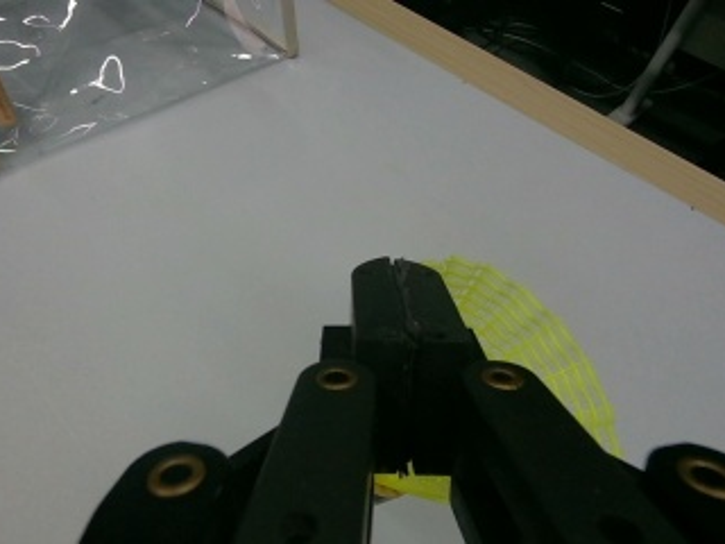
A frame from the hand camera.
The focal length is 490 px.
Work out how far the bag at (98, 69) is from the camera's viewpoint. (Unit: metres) It's roughly 0.368 m from the lens.
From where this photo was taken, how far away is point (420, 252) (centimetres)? About 29.6 cm.
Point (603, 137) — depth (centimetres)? 42.8 cm, roughly.
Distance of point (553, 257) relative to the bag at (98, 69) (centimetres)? Somewhere around 35.6 cm.
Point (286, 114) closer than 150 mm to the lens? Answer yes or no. no
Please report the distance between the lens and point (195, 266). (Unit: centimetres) I'd say 27.1 cm.
